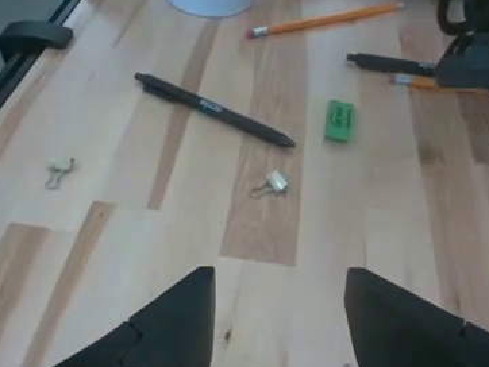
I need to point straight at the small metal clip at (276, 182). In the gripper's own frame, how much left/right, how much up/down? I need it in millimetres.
13 millimetres right and 33 millimetres down
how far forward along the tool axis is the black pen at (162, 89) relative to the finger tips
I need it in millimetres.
~264 millimetres
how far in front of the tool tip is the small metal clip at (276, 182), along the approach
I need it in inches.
~7.5 inches
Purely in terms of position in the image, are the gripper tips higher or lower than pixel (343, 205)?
Lower
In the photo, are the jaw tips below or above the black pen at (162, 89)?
Below
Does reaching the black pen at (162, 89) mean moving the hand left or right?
Left
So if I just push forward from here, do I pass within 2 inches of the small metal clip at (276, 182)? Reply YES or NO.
YES
